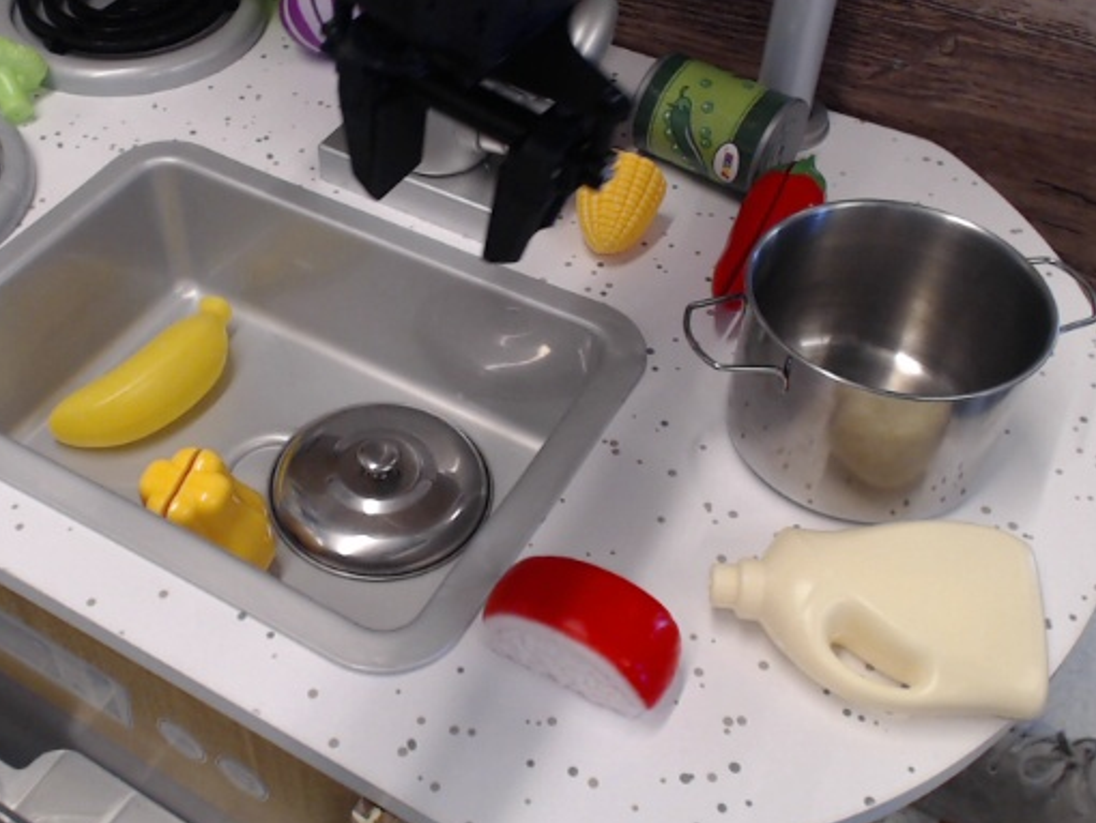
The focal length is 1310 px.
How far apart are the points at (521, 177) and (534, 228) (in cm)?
2.0
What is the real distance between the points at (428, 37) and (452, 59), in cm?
1.0
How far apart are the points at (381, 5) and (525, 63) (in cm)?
4.7
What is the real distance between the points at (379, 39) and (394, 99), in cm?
2.2
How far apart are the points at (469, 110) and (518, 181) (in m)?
0.027
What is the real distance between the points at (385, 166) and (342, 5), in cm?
5.4
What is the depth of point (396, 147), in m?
0.417
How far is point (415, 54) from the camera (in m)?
0.391
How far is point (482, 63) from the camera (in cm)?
35.8
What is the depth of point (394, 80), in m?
0.391
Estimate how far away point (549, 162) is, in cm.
36.3
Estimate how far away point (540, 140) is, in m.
0.364
